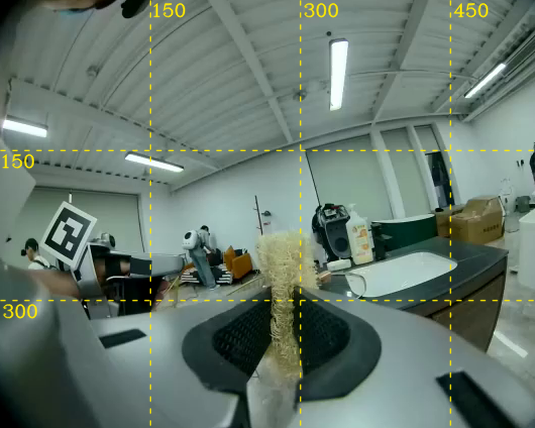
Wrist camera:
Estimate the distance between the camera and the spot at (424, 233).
1.79 m from the camera.
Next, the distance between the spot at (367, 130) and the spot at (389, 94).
They're about 1.10 m apart.
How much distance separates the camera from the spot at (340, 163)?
The camera is 3.08 m from the spot at (340, 163).
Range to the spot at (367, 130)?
Approximately 2.76 m.
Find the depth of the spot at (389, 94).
I'd estimate 1.69 m.
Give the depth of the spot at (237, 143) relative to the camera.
The depth is 3.17 m.
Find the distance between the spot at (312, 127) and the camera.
I'd estimate 2.99 m.
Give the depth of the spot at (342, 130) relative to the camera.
The camera is 2.97 m from the spot at (342, 130).
